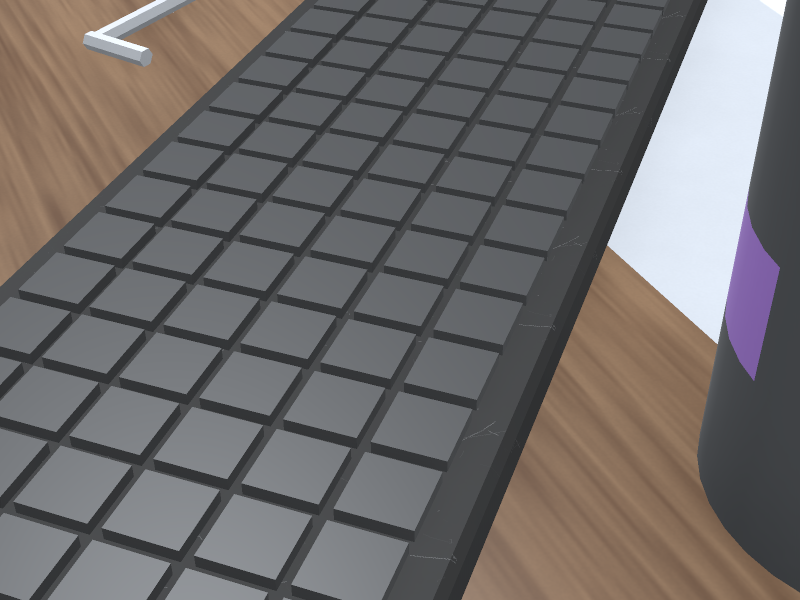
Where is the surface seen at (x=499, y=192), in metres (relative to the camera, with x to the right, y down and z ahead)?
(0.026, -0.028, 0.315)

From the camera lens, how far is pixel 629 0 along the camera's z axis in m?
0.410

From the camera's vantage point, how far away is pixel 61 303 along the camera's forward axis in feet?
0.910

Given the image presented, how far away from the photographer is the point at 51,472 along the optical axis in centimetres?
23.3

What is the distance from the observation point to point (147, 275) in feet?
0.932

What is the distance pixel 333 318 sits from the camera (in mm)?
271

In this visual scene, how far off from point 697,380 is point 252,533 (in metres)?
0.115

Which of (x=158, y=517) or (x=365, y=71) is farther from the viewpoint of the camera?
(x=365, y=71)

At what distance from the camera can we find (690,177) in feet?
1.159

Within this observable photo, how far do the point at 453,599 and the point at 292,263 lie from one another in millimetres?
102

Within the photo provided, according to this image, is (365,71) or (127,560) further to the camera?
(365,71)

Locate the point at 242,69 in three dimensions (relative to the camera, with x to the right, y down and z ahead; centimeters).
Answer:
(-4.9, -7.2, 37.6)

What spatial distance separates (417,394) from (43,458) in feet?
0.251

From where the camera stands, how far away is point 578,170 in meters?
0.321

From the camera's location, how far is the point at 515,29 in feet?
1.285

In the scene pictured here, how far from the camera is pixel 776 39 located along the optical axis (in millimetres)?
427

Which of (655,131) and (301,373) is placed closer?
(301,373)

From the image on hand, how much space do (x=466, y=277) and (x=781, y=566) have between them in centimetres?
9.8

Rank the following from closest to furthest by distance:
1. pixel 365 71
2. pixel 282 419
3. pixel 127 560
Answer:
pixel 127 560 → pixel 282 419 → pixel 365 71

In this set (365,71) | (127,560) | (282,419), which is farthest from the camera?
(365,71)

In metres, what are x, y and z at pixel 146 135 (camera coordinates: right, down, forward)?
(-0.078, -0.050, 0.371)

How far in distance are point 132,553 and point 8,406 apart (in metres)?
0.051

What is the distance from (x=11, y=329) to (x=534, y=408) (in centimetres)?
11.6
